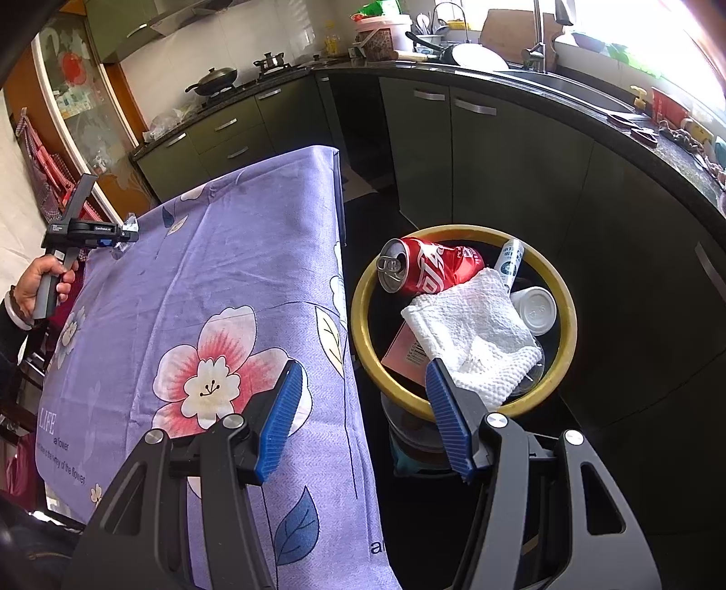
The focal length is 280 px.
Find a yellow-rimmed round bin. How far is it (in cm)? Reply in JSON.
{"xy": [449, 234], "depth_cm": 31.8}
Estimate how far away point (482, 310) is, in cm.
22.7
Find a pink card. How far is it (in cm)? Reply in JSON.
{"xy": [404, 357], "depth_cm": 24.4}
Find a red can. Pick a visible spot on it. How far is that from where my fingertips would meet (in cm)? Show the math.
Where the fingertips would meet: pixel (363, 377), depth ≈ 12.9 cm
Red can: pixel (412, 265), depth ≈ 25.2 cm
Ahead = object depth - fingertip depth = 25.2 - 12.9 = 12.3 cm
Right of the fingertips ≈ 4.5 cm
Down from the fingertips ≈ -6.8 cm
Distance = sqrt(ahead^2 + right^2 + down^2) = sqrt(12.3^2 + 4.5^2 + (-6.8)^2) = 14.8 cm
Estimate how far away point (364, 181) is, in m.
1.653
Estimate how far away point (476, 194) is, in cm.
68.5
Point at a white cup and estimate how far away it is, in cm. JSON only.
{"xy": [535, 306], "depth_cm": 22.4}
